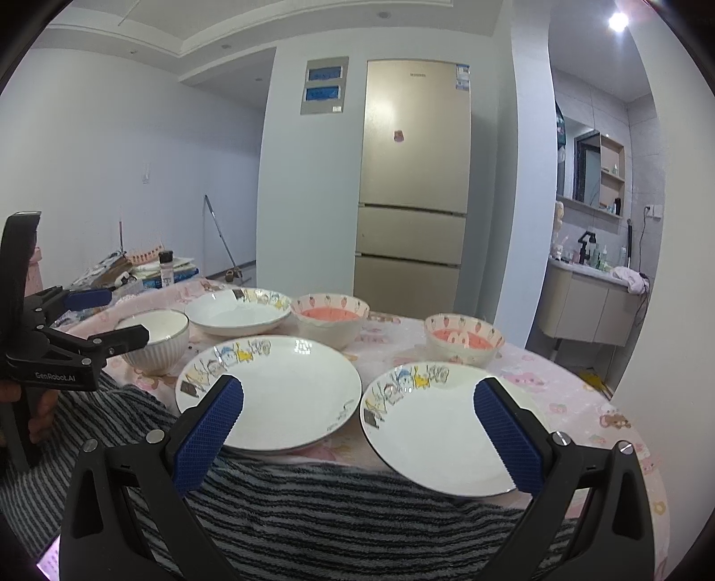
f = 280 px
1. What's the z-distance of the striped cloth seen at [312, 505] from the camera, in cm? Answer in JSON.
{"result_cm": 12.8}
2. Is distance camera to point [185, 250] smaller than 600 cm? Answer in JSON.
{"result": true}
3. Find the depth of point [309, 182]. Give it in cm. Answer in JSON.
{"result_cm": 181.1}
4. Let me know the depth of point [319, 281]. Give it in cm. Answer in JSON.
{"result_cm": 203.0}
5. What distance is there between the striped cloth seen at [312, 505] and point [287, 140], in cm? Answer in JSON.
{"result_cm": 212.4}
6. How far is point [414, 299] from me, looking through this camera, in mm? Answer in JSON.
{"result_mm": 1342}
